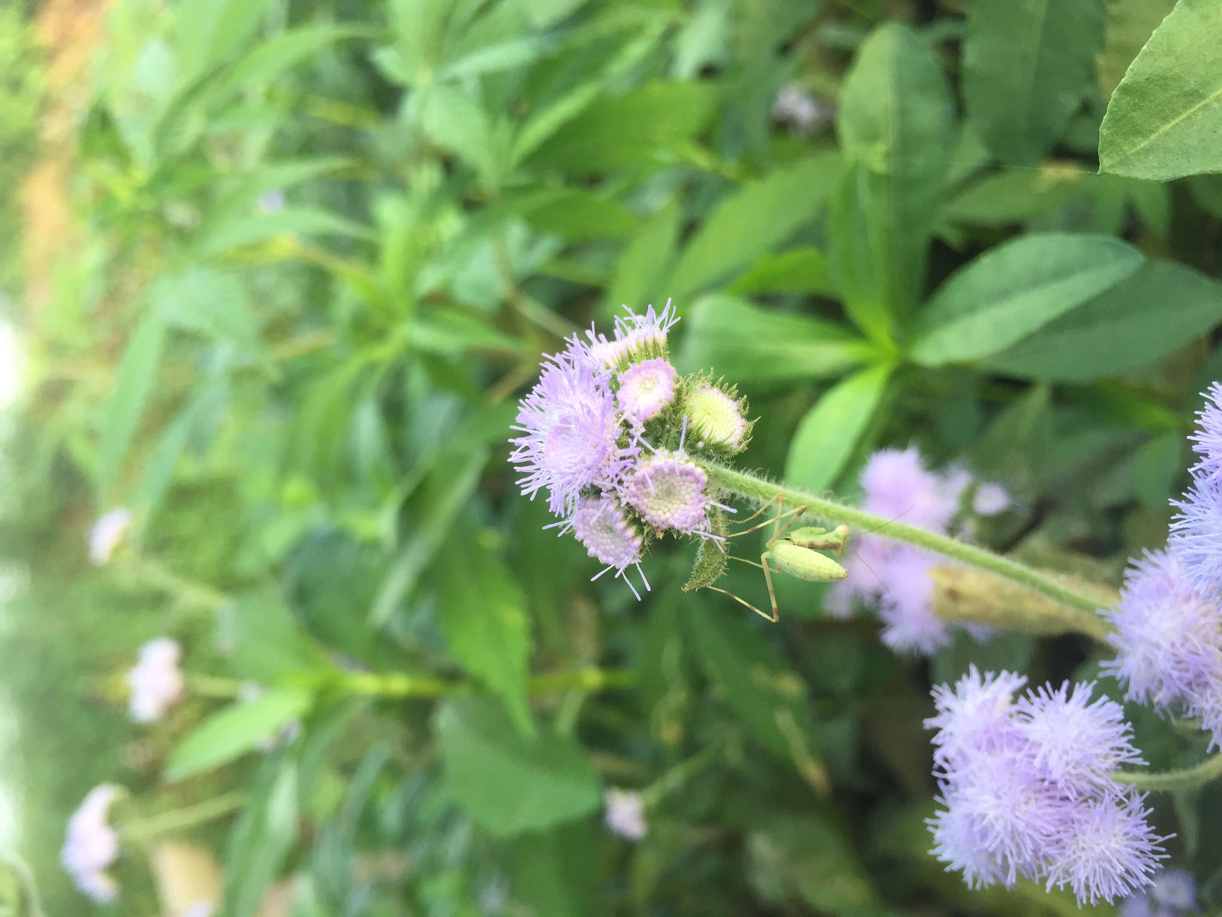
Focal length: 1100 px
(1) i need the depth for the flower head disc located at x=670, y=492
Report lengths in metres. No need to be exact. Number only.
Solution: 0.06
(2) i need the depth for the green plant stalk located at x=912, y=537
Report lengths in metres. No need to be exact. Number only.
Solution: 0.07
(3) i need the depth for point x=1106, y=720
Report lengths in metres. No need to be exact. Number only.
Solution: 0.07
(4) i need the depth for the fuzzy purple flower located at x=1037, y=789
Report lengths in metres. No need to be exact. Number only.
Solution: 0.07
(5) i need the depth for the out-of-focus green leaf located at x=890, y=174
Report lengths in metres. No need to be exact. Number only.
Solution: 0.11
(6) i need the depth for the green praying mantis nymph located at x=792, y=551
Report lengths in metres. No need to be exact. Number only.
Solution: 0.07
